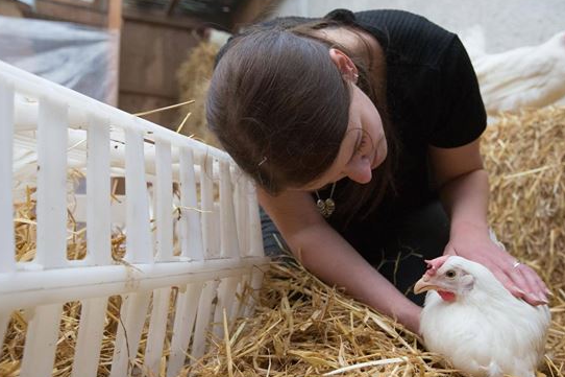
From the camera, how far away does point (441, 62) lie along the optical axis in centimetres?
120

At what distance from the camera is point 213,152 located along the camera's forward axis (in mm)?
1097

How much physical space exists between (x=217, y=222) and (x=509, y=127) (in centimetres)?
138

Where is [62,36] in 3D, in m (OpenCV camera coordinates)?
(-1.07, -0.74, 2.77)

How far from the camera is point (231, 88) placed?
856 millimetres

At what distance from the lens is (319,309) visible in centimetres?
107

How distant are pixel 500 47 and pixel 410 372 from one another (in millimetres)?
2201

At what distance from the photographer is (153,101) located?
4.46 metres

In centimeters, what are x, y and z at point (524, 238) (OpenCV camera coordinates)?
(78, 16, 180)

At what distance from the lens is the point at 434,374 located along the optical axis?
842 millimetres

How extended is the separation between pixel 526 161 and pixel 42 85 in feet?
5.50

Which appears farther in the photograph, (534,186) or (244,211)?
(534,186)

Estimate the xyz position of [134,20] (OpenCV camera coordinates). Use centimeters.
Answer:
(-115, -131, 443)

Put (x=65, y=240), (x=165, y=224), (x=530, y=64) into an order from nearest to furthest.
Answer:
(x=65, y=240), (x=165, y=224), (x=530, y=64)

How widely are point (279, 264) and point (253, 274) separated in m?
0.11

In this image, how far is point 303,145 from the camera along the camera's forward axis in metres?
0.85

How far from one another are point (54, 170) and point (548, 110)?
187 centimetres

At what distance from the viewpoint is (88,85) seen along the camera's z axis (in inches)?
108

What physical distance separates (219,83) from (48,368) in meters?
0.48

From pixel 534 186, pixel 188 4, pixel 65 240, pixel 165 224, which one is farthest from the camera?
pixel 188 4

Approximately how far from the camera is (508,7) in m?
2.51

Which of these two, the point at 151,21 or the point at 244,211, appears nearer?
the point at 244,211

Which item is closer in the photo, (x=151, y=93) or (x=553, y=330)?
(x=553, y=330)
